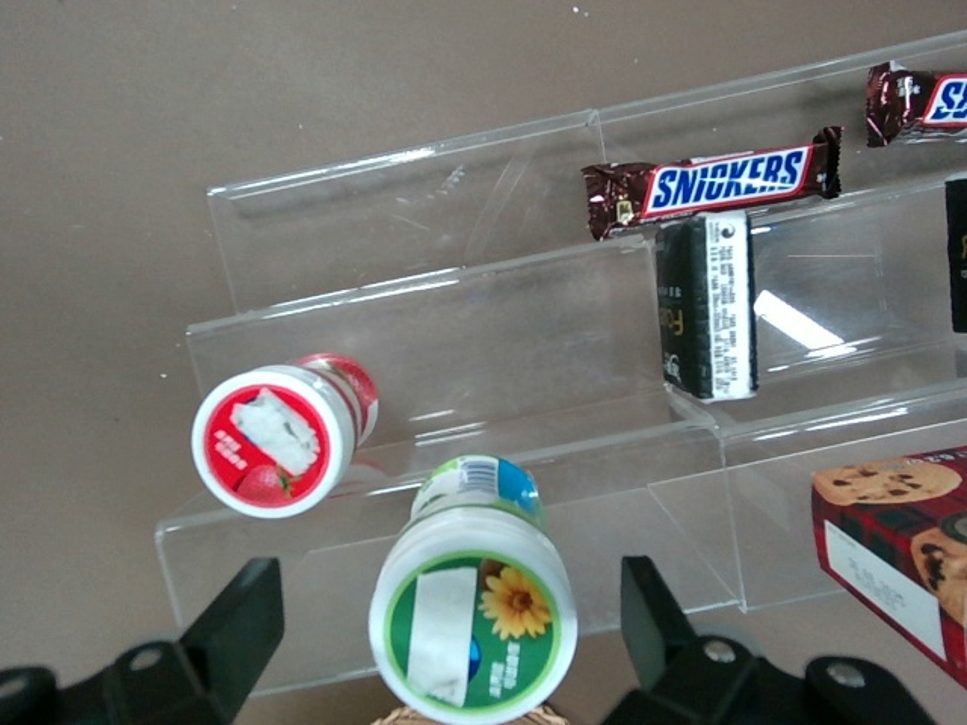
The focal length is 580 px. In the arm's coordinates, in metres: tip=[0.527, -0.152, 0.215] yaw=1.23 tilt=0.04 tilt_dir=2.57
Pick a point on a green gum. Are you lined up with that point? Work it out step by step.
Green gum: pixel (473, 617)
Going straight down, the gripper lands at: (454, 563)
Gap right in the image ≈ 0.006 m
Gap up in the image ≈ -0.012 m
Image right, in the arm's axes = (cos(yaw), sin(yaw)) = (cos(1.23), sin(1.23)) = (0.334, 0.942)
Image up, in the arm's axes = (-sin(yaw), cos(yaw)) = (-0.942, 0.334)
Move = gap right × image right + gap up × image up = 0.006 × (0.334, 0.942) + (-0.012) × (-0.942, 0.334) = (0.013, 0.002) m
Goal = tip + move = (0.527, -0.152) + (0.013, 0.002) = (0.540, -0.150) m
Length of the move = √(0.013² + 0.002²) = 0.013 m
Lined up (within 0.02 m)? 0.013 < 0.02, so yes
